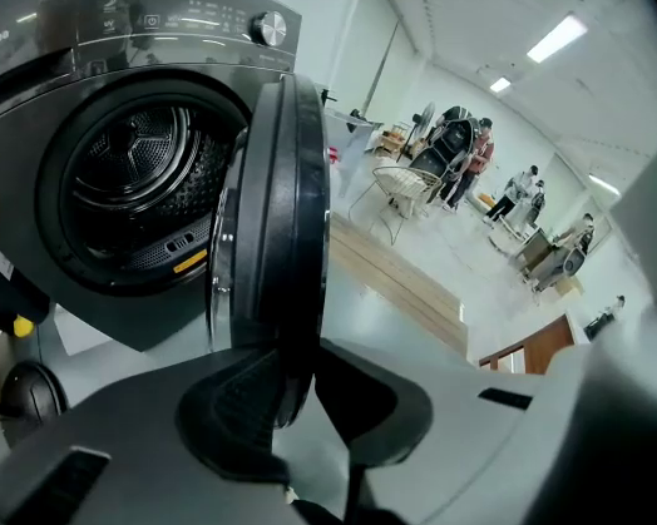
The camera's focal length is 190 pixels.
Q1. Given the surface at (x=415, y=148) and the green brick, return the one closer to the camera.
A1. No green brick in view.

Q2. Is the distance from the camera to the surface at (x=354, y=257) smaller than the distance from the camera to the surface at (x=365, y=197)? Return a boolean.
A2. True

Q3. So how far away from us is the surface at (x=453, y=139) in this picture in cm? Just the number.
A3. 138.6

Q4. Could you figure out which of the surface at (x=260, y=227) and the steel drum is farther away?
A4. steel drum

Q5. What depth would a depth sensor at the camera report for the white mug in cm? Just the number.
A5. Not found.

